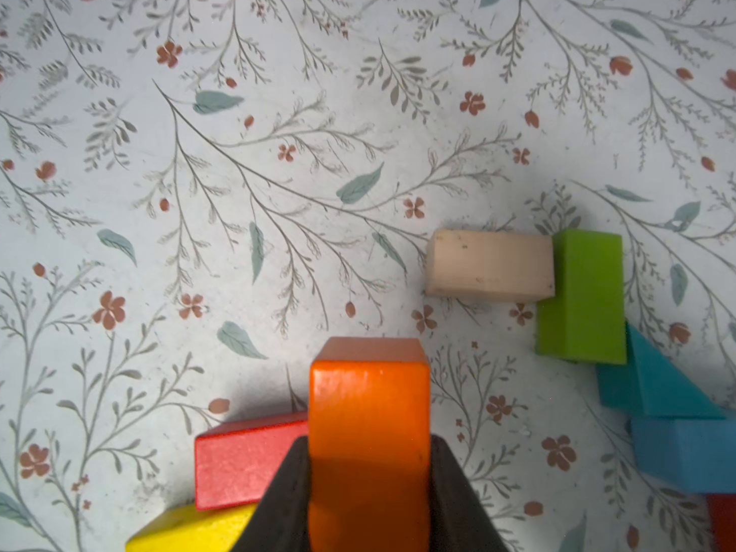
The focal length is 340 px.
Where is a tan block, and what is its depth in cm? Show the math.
Pixel: (483, 265)
Edge pixels: (427, 262), (553, 270)
Size in the image = √((553 - 427)² + (270 - 262)²) = 126 px
True size ≈ 6.2 cm
Distance from the camera = focal length · true size / size in the image = 340 · 6.2 / 126 = 16.7 cm
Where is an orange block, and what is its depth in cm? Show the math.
Pixel: (369, 517)
Edge pixels: (310, 455), (429, 455)
Size in the image = 429 - 310 = 119 px
True size ≈ 2.7 cm
Distance from the camera = focal length · true size / size in the image = 340 · 2.7 / 119 = 7.7 cm
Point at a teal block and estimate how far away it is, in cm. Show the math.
Pixel: (644, 387)
Edge pixels: (634, 415), (676, 368)
Size in the image = √((676 - 634)² + (415 - 368)²) = 63 px
True size ≈ 2.8 cm
Distance from the camera = focal length · true size / size in the image = 340 · 2.8 / 63 = 15.1 cm
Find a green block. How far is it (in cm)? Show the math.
Pixel: (580, 317)
Edge pixels: (580, 361), (584, 230)
Size in the image = √((584 - 580)² + (361 - 230)²) = 131 px
True size ≈ 6.0 cm
Distance from the camera = focal length · true size / size in the image = 340 · 6.0 / 131 = 15.6 cm
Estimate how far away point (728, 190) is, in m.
0.209
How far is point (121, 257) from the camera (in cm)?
19.8
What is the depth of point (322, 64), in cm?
22.8
